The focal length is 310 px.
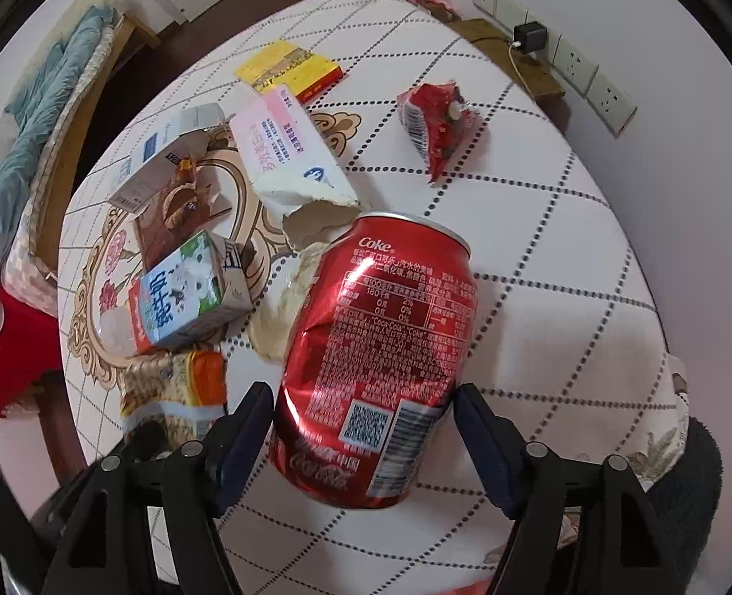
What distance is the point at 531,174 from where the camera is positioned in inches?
5.80

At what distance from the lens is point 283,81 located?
0.185 metres

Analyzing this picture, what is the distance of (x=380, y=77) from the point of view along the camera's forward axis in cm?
17.9

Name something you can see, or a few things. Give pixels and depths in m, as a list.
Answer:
- dented Coke can (379, 363): 0.096 m

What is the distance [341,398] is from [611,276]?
0.155 meters

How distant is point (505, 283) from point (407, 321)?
2.95 inches

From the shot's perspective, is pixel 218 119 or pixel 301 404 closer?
pixel 301 404

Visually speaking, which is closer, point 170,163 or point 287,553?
point 287,553

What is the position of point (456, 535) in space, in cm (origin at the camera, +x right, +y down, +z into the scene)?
(5.2, 13.4, 12.8)

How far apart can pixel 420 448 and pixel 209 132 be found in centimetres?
25.4

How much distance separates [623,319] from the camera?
0.124 metres

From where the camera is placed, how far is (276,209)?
0.146 meters

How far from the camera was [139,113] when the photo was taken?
0.876 feet

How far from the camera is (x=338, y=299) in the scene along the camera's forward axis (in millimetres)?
101

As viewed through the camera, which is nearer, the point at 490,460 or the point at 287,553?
the point at 490,460

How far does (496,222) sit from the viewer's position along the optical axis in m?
0.149

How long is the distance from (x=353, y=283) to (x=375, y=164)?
10.1 cm

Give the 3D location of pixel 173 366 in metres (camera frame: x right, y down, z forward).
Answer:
(-0.120, 0.042, 0.160)
